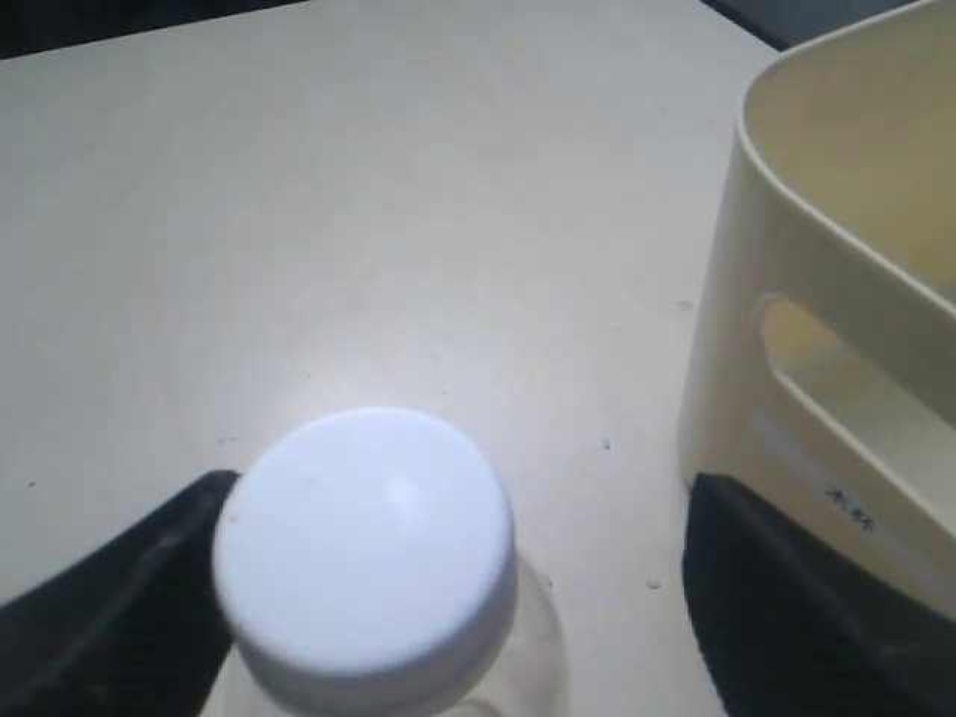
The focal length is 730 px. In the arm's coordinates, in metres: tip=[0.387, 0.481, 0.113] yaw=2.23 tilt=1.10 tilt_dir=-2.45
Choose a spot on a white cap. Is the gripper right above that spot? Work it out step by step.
White cap: at (366, 563)
Spot straight below the gripper: (472, 523)
Offset right in the image ~ -0.010 m
Offset up in the image ~ -0.020 m
Image right, in the arm's axes = (cos(yaw), sin(yaw)) = (cos(2.23), sin(2.23)) = (-0.612, 0.790)
Image up, in the arm's axes = (-sin(yaw), cos(yaw)) = (-0.790, -0.612)
Move = offset right * image right + offset up * image up = -0.010 * (-0.612, 0.790) + (-0.020) * (-0.790, -0.612) = (0.022, 0.004) m
Goal = tip + move = (0.387, 0.481) + (0.022, 0.004) = (0.409, 0.485) m
Distance to move = sqrt(0.022**2 + 0.004**2) = 0.022 m
Lined up (within 0.02 m)? 0.022 >= 0.02, so no
